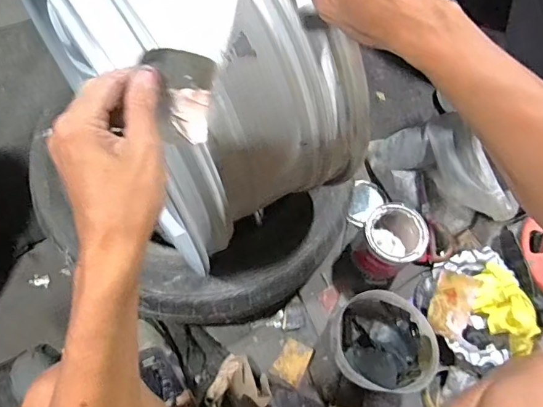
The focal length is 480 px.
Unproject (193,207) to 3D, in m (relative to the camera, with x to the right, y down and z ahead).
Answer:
(-0.081, 0.004, 0.479)

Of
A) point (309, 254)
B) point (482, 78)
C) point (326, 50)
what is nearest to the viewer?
point (482, 78)

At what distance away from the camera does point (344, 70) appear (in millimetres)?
503

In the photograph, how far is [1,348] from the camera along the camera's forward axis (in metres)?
0.793

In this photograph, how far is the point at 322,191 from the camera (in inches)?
30.79

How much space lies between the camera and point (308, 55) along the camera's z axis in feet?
1.570

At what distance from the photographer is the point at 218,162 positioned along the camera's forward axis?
0.489 meters

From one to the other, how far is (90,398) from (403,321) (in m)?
0.648

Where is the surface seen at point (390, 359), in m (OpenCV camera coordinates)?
(0.190, 0.254, 0.779)

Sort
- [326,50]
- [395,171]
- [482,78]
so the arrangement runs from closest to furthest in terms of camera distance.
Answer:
[482,78] → [326,50] → [395,171]

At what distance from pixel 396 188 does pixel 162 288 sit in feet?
1.629

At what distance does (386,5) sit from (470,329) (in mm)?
657

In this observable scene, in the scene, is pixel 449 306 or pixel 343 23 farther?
pixel 449 306

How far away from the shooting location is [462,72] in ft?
1.235

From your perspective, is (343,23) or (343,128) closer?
(343,23)

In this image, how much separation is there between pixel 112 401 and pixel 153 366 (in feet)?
1.580

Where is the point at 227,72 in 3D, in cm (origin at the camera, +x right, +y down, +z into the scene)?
(-4.5, -12.7, 46.3)

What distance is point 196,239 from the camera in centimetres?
47.8

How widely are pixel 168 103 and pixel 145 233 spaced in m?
0.108

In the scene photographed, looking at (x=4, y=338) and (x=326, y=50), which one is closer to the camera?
(x=326, y=50)

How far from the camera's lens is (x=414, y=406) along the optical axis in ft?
2.682

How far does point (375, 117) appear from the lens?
1076 mm

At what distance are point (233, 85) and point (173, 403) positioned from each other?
48.3 cm
